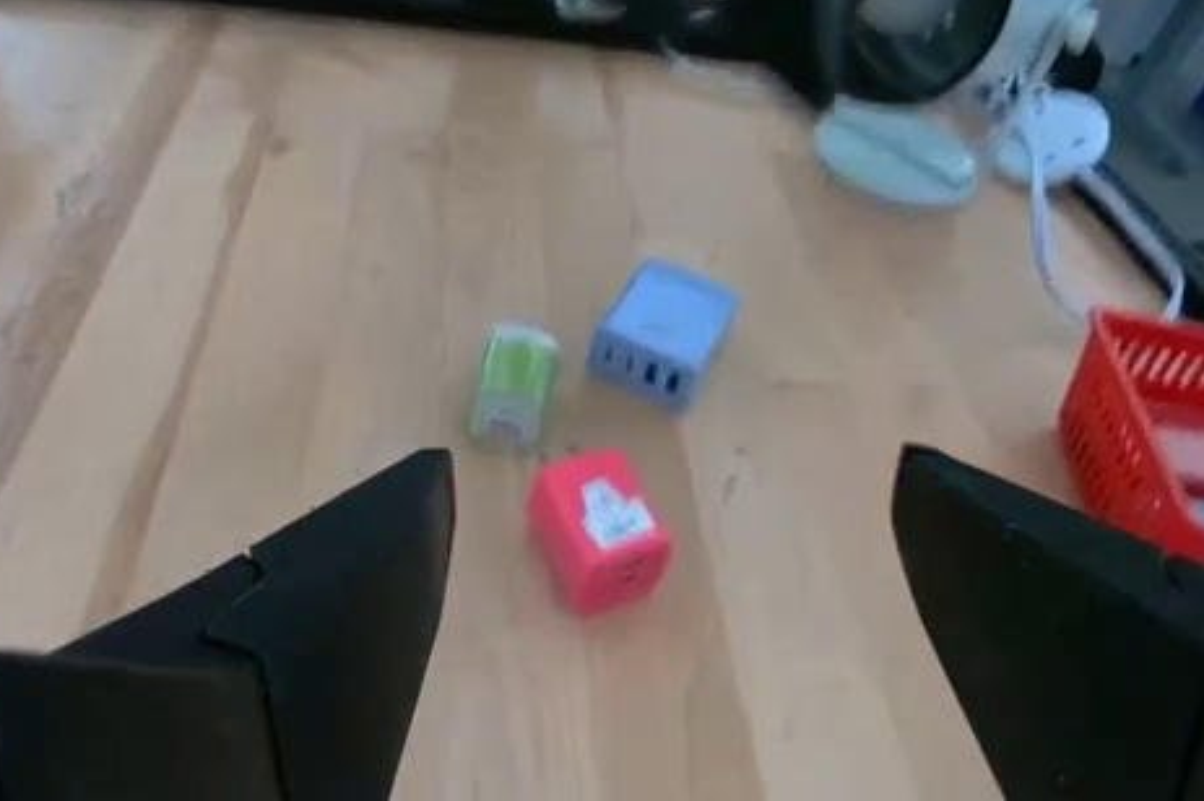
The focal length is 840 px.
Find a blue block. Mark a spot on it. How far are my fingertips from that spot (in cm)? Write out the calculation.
Where the fingertips would meet: at (672, 476), depth ≈ 10.9 cm
Blue block: at (661, 334), depth ≈ 32.8 cm
Ahead = object depth - fingertip depth = 32.8 - 10.9 = 21.9 cm
Right of the fingertips ≈ 1.7 cm
Down from the fingertips ≈ -1.8 cm
Total distance = √(ahead² + right² + down²) = √(21.9² + 1.7² + (-1.8)²) = 22.0 cm
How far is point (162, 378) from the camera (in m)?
0.304
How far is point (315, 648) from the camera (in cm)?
6.6
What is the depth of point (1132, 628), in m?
0.064
